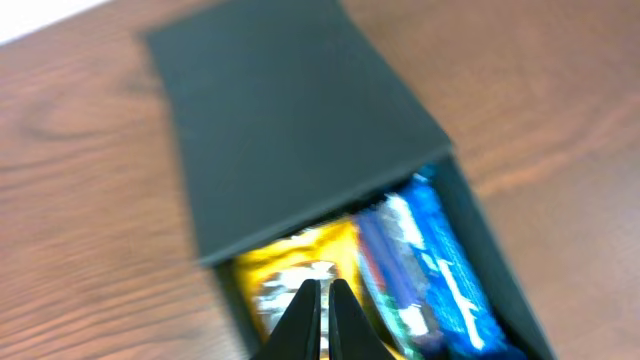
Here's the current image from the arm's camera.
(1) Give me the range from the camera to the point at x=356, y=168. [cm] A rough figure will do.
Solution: It's roughly 24cm from the lens.
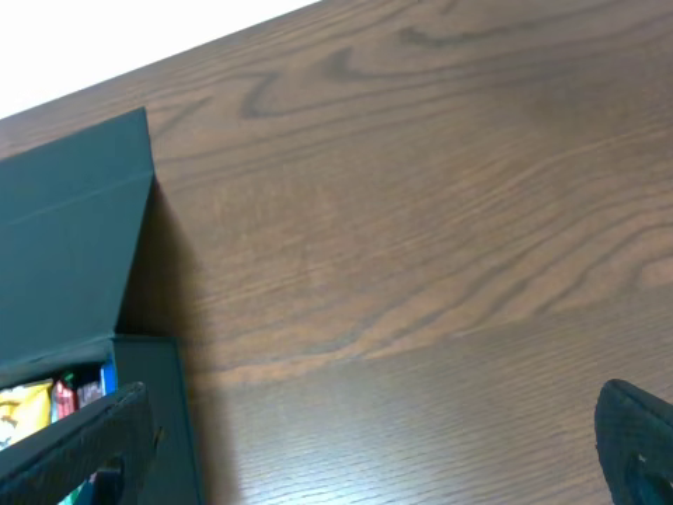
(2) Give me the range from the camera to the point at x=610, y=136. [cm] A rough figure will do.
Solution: It's roughly 36cm from the lens.
